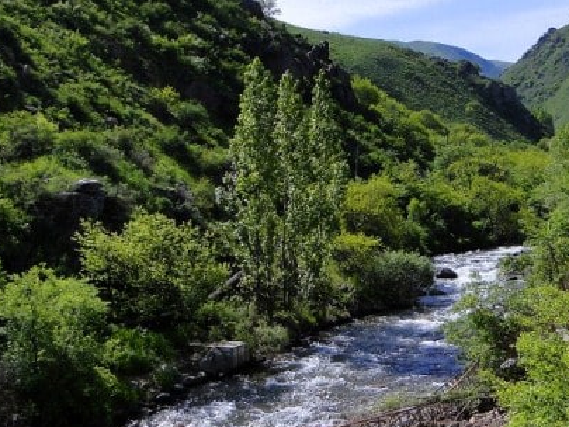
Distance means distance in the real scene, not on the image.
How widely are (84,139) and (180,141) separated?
1217 cm

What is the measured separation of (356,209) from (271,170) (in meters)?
17.7

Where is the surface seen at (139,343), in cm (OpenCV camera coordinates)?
(-572, 522, 2619)

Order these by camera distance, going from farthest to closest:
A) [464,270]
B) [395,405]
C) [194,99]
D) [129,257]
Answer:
[194,99]
[464,270]
[129,257]
[395,405]

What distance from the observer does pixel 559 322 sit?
357 inches

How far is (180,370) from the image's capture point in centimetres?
2609

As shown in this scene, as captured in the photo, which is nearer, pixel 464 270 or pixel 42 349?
pixel 42 349

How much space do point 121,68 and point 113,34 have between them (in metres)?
5.44

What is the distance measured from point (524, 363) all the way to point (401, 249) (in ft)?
124

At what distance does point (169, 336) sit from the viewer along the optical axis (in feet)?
91.8

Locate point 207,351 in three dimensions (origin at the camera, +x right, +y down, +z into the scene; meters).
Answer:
(-3.18, 5.84, 27.13)

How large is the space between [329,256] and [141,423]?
17.1 m

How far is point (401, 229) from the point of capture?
172ft

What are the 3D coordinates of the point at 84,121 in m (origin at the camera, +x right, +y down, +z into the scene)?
(-13.89, -6.51, 46.14)

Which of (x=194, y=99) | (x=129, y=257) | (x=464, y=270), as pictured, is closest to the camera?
(x=129, y=257)

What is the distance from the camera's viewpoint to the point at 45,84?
4744cm

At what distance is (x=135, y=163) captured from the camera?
41979 mm

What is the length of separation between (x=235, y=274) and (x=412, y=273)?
11706 millimetres

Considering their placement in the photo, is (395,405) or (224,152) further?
(224,152)

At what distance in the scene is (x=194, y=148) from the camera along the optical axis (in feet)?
168

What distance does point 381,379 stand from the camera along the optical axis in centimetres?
2396

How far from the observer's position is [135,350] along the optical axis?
25757 millimetres

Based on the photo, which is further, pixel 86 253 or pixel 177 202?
pixel 177 202
